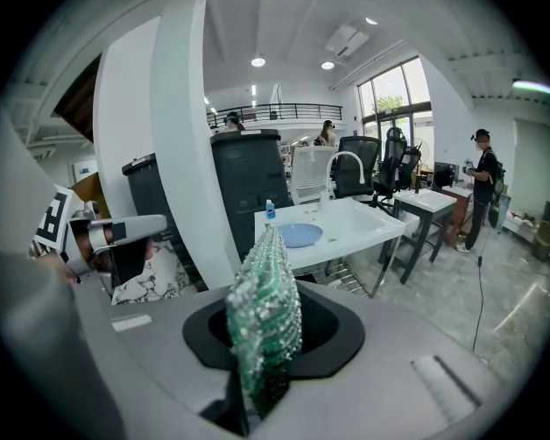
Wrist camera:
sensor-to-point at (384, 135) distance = 3587 millimeters.
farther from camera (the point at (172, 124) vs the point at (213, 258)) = The point at (213, 258).
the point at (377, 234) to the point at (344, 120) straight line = 7210 millimeters.
